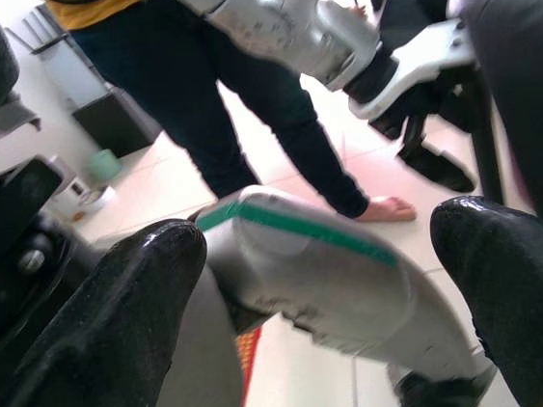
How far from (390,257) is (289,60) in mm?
153

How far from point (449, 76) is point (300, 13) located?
10.5 centimetres

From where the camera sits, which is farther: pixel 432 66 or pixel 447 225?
pixel 432 66

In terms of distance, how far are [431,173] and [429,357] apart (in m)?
0.146

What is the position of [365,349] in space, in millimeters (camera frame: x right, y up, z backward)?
(69, -108, -289)

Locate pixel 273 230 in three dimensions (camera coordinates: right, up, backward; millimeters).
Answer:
(1, -16, -231)

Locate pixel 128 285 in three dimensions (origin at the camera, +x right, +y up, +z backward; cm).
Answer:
(-2.5, -1.4, -7.0)

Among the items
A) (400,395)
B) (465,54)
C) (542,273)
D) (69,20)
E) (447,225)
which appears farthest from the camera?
(69,20)

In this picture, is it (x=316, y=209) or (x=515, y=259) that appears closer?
(x=515, y=259)

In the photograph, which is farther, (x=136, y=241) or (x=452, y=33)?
(x=452, y=33)

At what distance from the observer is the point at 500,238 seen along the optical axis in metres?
0.076

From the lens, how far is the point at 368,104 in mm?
265

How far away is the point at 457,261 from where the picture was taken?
0.091 meters

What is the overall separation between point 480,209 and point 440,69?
0.623ft

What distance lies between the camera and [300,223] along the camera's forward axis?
239 mm

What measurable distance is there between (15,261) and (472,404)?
39.4 centimetres

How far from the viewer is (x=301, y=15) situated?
9.70 inches

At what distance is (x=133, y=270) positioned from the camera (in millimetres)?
73

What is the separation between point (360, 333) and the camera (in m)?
0.269

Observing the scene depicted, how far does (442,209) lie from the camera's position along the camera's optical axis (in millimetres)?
99

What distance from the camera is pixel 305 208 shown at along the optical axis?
9.80 inches

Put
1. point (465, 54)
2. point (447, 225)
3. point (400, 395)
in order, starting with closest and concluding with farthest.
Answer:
point (447, 225) < point (465, 54) < point (400, 395)

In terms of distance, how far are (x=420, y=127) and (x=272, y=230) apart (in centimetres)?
12.7
